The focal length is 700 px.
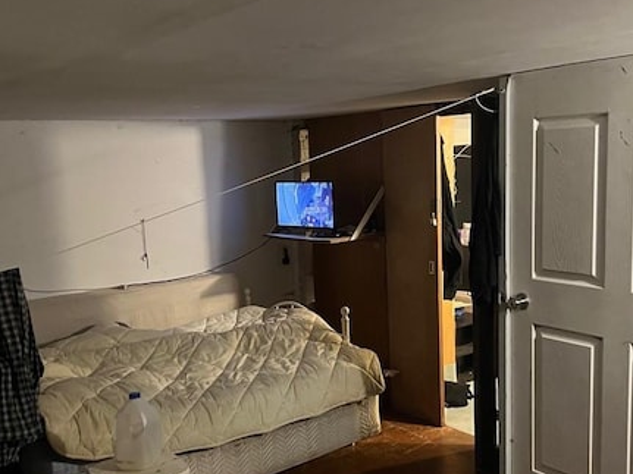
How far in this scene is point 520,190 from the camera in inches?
104

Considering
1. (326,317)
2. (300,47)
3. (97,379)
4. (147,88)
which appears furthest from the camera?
(326,317)

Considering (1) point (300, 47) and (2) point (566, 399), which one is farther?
(2) point (566, 399)

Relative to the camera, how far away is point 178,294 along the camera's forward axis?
4.36 m

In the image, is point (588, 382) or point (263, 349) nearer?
point (588, 382)

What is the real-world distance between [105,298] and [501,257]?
7.69 feet

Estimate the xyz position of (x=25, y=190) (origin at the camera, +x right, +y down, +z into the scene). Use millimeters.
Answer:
(-1605, -258, 3835)

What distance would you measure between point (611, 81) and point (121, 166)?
9.41ft

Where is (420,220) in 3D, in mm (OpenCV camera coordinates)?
(625, -95, 4203)

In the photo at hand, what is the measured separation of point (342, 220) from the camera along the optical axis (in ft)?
15.3

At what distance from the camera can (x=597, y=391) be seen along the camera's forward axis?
95.9 inches

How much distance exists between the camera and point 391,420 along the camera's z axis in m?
4.38

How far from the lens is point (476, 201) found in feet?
9.88

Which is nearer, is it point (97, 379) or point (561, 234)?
point (561, 234)

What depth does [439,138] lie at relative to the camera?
13.4ft

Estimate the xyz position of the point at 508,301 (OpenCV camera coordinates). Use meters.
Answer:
(0.75, 0.25, 2.72)

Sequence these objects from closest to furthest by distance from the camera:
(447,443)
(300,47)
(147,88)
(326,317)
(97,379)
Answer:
(300,47)
(147,88)
(97,379)
(447,443)
(326,317)

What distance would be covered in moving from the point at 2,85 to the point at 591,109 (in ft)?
6.27

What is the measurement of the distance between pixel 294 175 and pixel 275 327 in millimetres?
1590

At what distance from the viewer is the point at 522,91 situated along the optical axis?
2.58m

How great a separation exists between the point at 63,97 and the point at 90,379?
1.23m

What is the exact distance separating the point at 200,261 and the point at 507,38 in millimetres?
3181

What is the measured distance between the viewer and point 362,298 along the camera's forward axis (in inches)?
184
